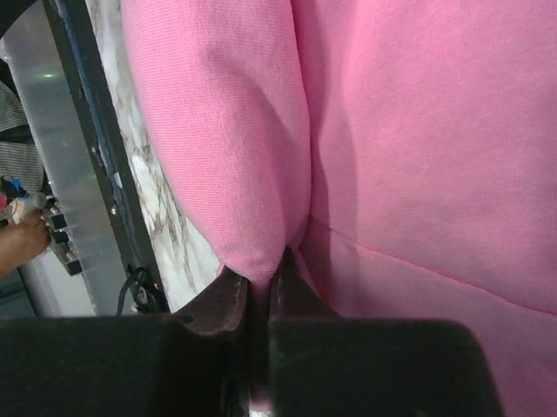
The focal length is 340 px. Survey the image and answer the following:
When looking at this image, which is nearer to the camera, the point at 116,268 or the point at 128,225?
the point at 128,225

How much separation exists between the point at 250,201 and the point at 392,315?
6.4 centimetres

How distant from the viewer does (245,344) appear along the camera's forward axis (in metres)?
0.090

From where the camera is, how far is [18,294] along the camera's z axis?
1.808 meters

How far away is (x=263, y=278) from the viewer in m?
0.112

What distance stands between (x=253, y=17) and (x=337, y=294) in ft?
0.335

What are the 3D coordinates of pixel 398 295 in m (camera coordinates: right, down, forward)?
(0.040, 0.029, 0.116)

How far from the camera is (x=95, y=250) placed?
569 mm

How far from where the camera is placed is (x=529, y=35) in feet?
0.244

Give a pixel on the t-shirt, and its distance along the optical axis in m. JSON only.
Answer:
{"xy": [418, 129], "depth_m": 0.098}

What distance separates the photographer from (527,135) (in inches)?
3.15

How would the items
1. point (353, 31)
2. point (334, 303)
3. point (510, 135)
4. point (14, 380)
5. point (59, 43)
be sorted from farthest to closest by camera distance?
point (59, 43), point (334, 303), point (353, 31), point (510, 135), point (14, 380)

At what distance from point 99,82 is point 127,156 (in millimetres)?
71

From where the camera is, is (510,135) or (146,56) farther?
(146,56)

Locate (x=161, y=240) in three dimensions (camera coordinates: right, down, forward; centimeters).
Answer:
(-10.6, 2.7, 30.4)

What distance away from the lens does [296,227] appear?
0.429 ft

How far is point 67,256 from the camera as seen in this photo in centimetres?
80.3
